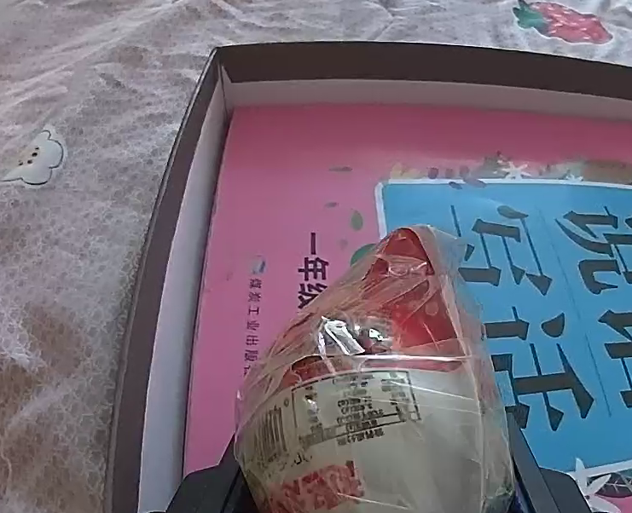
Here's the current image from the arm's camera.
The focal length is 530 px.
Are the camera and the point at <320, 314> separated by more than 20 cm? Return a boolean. false
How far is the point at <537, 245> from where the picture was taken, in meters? 0.169 m
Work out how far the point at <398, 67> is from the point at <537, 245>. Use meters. 0.096 m
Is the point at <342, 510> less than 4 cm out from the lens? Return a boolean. false
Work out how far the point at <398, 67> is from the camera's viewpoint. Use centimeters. 21.0 cm
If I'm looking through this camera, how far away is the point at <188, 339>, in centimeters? 14.7 cm
